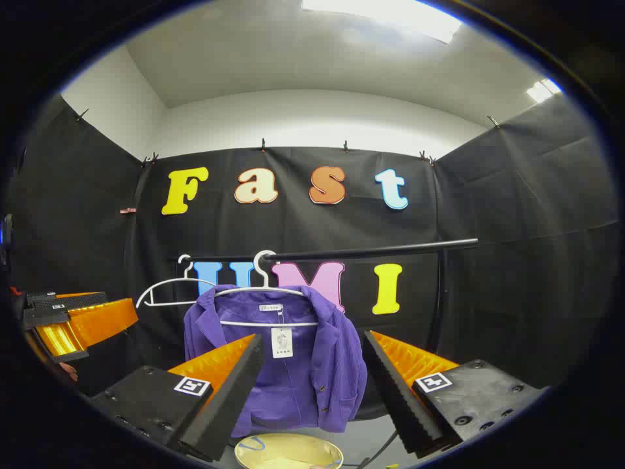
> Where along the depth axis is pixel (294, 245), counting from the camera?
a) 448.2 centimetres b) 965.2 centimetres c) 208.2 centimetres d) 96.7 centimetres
d
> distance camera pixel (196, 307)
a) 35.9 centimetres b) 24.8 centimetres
a
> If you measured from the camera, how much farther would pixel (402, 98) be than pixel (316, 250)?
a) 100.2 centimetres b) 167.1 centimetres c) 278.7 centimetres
a
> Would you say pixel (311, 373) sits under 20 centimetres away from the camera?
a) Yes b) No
b
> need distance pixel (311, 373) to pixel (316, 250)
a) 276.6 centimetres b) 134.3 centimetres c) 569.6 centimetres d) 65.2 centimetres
d
